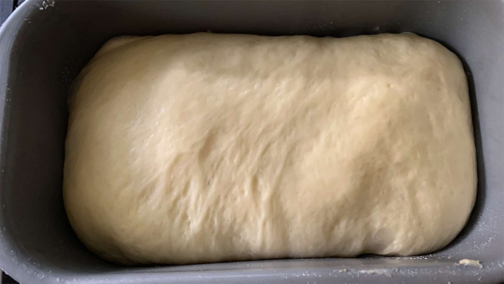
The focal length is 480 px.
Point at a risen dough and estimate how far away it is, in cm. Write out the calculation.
Position in the image: (269, 148)
Edge pixels: (66, 154), (472, 142)
Apparent size = sqrt((472 - 66)^2 + (154 - 142)^2) = 406 px
Actual size: about 18.5 cm
Depth = focal length * actual size / apparent size = 480 * 18.5 / 406 = 21.9 cm
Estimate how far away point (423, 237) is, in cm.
21.8
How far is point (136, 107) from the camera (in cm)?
22.7
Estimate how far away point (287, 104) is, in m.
0.22
